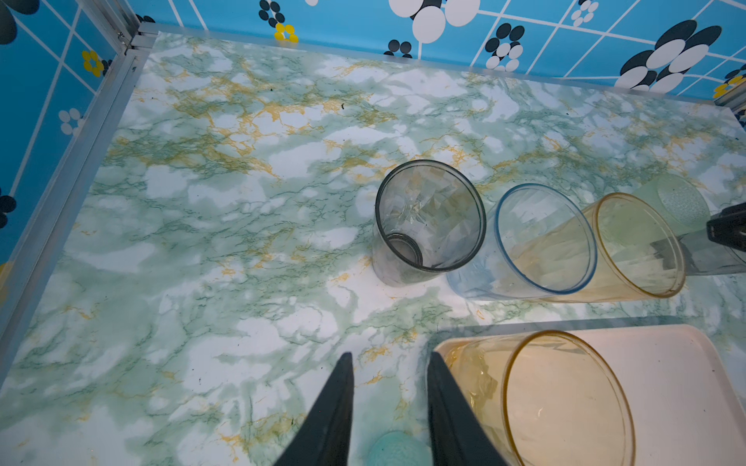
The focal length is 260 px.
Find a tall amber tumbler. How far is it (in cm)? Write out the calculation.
Location: (659, 275)
Edges: (610, 194), (613, 301)
Size in pixels = √((613 - 610)² + (301 - 194)²) = 107 px
Real size ≈ 8.5 cm
Depth = focal length × real size / size in pixels = 260 × 8.5 / 107 = 20.7 cm
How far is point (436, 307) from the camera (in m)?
0.312
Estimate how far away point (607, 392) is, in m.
0.170
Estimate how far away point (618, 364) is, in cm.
31.6
